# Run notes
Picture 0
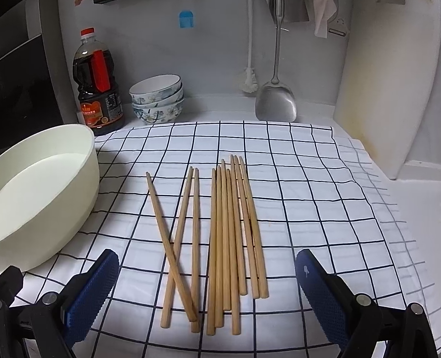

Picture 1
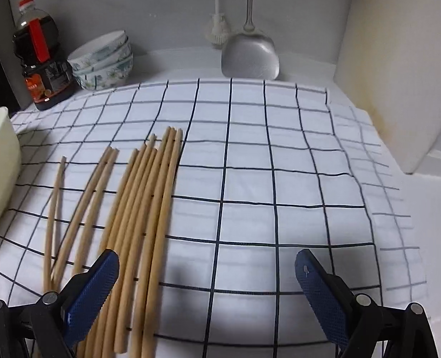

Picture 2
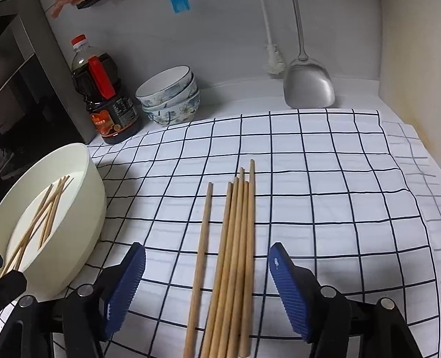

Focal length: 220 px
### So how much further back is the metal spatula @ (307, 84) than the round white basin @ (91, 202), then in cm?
About 9.1 cm.

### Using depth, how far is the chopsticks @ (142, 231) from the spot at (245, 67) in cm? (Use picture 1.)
Somewhere around 27.8 cm.

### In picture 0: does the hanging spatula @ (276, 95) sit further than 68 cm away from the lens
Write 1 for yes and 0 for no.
0

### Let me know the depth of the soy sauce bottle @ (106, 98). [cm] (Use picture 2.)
38.3 cm from the camera.

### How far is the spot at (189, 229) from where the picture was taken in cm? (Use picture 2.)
Somewhere near 24.4 cm.

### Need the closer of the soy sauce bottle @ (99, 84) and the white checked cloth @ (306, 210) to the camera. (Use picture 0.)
That would be the white checked cloth.

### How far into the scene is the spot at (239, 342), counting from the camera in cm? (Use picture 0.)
It's roughly 15.0 cm from the lens.

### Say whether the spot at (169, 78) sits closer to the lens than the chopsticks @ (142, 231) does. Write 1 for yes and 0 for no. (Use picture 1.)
0

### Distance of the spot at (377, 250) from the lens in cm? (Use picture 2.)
Looks like 17.2 cm.

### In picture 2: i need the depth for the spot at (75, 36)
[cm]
36.0 cm, roughly.

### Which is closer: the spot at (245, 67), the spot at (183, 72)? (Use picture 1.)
Looks like the spot at (245, 67).

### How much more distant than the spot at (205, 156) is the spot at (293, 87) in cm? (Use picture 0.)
by 14.1 cm

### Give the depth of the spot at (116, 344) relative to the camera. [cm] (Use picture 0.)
I'd estimate 13.8 cm.

